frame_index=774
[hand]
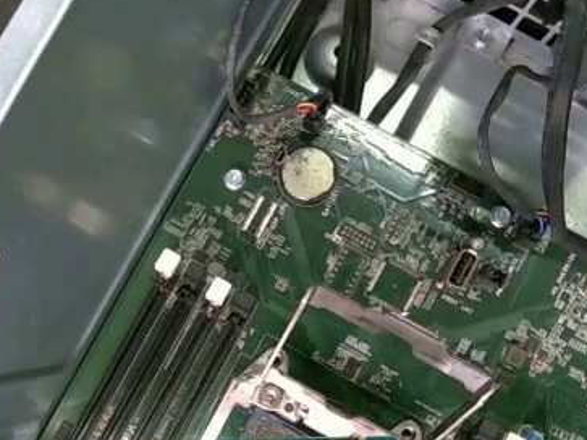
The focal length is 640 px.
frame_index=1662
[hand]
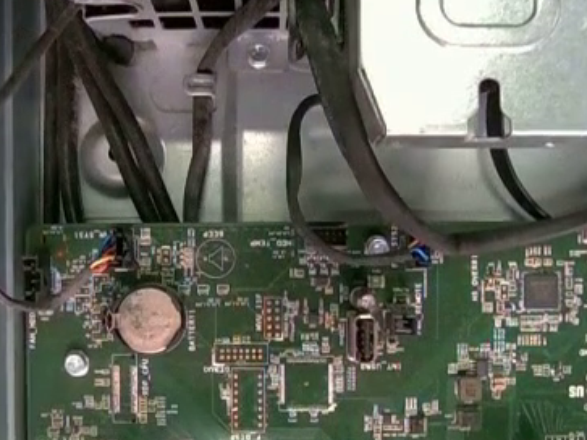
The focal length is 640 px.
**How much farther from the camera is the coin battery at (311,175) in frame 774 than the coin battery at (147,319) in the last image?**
4.3 cm

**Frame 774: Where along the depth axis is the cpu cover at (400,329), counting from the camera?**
23.7 cm

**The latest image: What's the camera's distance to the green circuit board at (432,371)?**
20.0 cm

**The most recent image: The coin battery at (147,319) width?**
2.1 cm

